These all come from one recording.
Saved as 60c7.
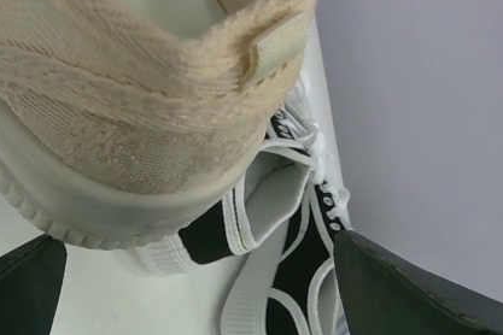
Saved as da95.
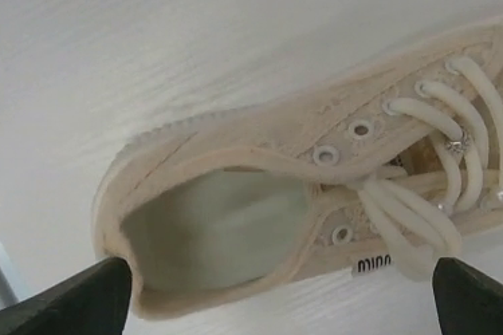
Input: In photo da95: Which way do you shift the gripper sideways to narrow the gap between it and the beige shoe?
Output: Right.
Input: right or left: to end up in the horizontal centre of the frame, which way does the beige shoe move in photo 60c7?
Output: Right.
